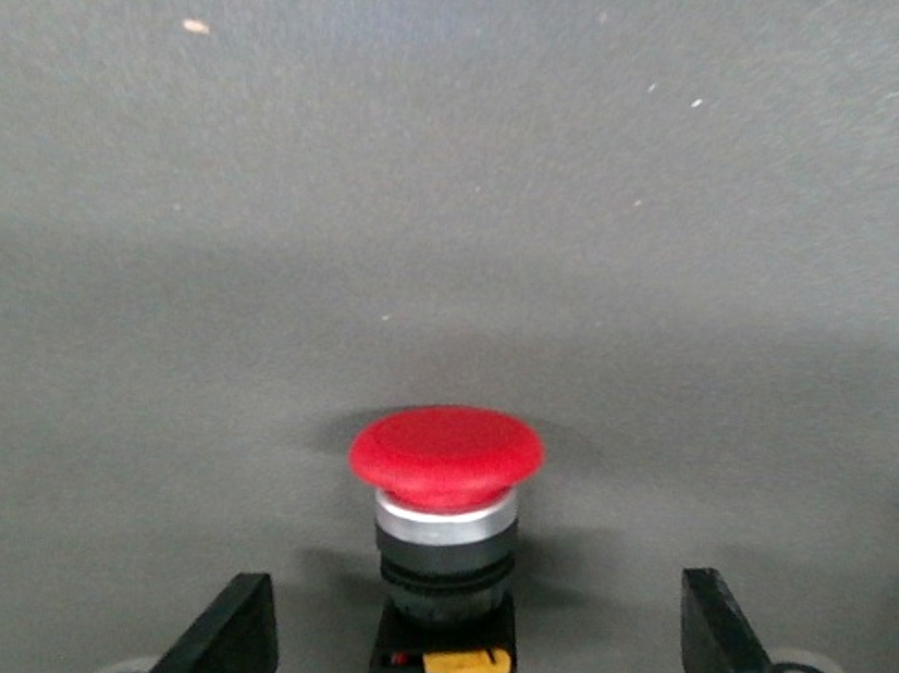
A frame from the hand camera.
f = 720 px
side-to-side offset of the red button at 447,455 from fingertips
Reply in plain English. Answer: With respect to the gripper tips, the lateral displacement of the red button at 447,455 is 5 millimetres left.
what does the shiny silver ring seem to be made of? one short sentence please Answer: it looks like metal, or plastic with a metallic finish.
Camera distance of the red button at 447,455? Reply in plain English. Answer: The depth of the red button at 447,455 is 136 millimetres.
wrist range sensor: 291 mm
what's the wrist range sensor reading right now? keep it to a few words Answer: 291 mm
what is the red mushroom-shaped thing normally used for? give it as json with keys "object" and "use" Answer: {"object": "push button", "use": "pressed to stop a machine quickly in an emergency"}
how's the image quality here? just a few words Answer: a bit soft and grainy
